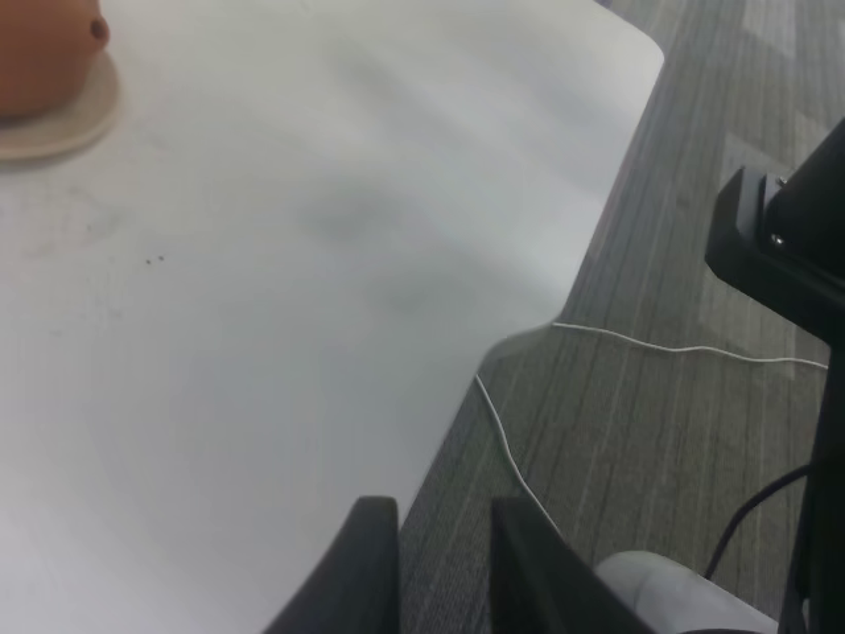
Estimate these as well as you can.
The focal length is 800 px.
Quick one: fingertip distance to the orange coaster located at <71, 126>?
The distance separating the orange coaster located at <71, 126> from the fingertips is 26.6 cm.
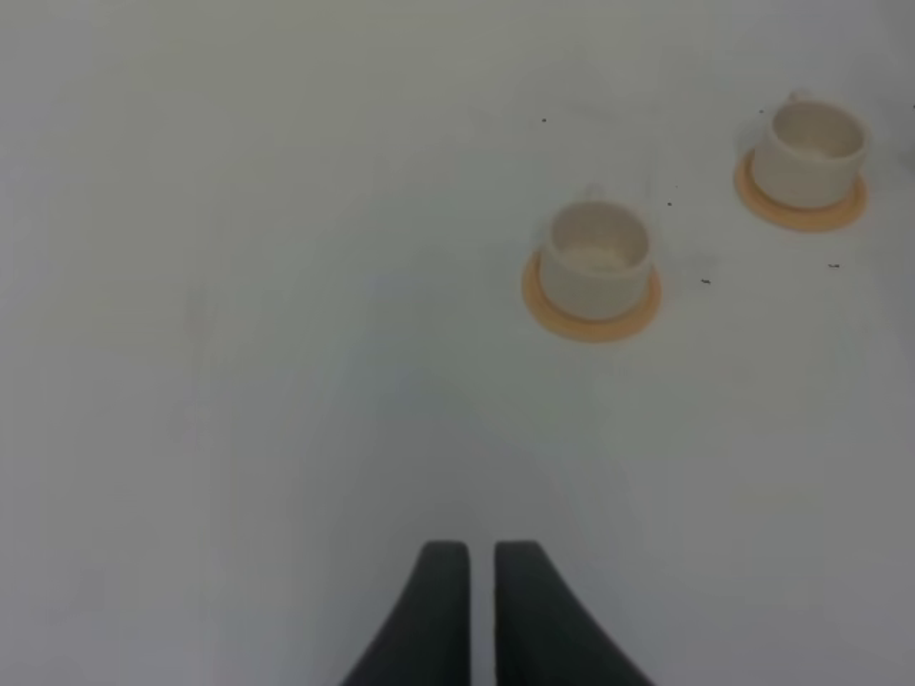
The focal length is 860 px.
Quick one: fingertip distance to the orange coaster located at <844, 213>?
The distance separating the orange coaster located at <844, 213> from the fingertips is 37.0 cm.
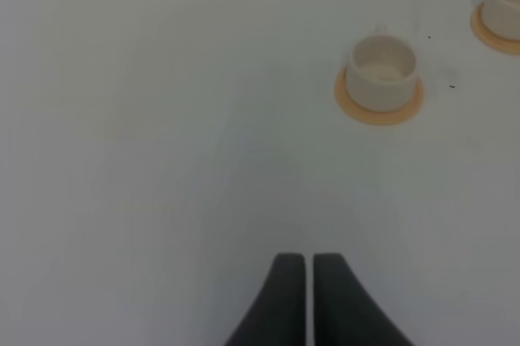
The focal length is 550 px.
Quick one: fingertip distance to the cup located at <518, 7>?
The distance separating the cup located at <518, 7> from the fingertips is 34.4 cm.
